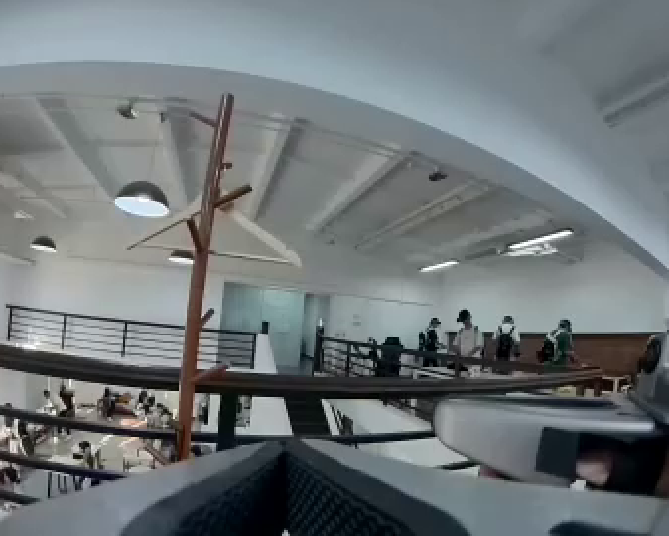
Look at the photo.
Q: How far does the coat stand at (203, 267) lie from the point of view of this shot? Don't use digits.
A: two feet
Q: i need the depth for the spot at (58, 74)
Don't use digits.
A: three feet
Q: Roughly how far is the spot at (56, 304) from the coat stand at (203, 267) in the actual scene? Don't use digits.
A: twenty-two feet
Q: I'd like the distance from the camera to the spot at (130, 139). Don't use digits.
A: eleven feet
Q: Is the spot at (145, 328) further away from the camera than the spot at (88, 366)?
A: yes
